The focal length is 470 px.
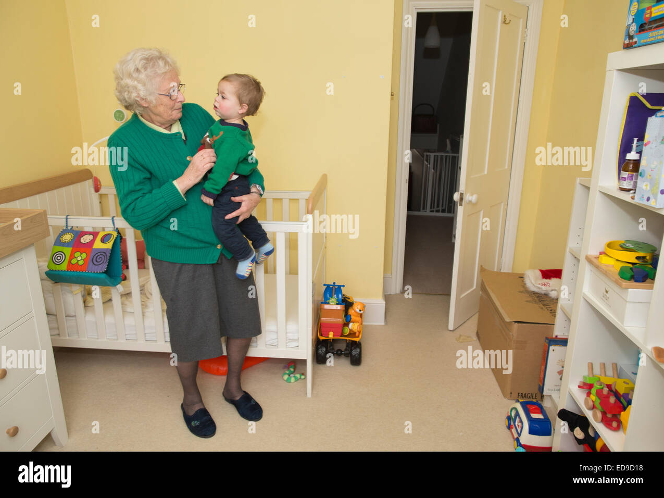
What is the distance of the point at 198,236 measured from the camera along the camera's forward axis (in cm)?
172

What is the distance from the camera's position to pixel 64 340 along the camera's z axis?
2231 mm

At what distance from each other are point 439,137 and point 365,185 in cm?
412

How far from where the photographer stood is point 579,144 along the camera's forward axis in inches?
99.5

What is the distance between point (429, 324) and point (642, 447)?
5.41ft

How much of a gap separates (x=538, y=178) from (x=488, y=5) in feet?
3.82

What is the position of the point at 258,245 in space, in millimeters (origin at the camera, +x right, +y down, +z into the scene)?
(-303, -16, 1941)

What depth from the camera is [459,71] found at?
6.05 m

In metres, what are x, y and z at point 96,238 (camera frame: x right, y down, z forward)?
(-1.01, -0.05, 2.02)

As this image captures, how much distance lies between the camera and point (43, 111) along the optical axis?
243 cm

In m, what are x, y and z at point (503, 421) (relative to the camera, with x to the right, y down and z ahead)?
(0.73, 0.74, 2.03)

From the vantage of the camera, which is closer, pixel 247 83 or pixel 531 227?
pixel 247 83

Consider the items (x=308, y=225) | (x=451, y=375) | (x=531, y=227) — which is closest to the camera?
(x=308, y=225)

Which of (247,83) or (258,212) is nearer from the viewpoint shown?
(247,83)

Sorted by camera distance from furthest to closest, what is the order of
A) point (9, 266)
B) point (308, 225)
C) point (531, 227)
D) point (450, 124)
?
point (450, 124)
point (531, 227)
point (308, 225)
point (9, 266)

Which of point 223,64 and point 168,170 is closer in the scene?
point 168,170

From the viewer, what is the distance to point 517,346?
2090mm

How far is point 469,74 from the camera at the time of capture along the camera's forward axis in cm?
240

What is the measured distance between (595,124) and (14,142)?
2.82 m

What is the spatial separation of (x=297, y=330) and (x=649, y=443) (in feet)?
4.47

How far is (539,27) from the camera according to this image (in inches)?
112

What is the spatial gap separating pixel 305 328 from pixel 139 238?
1275 millimetres
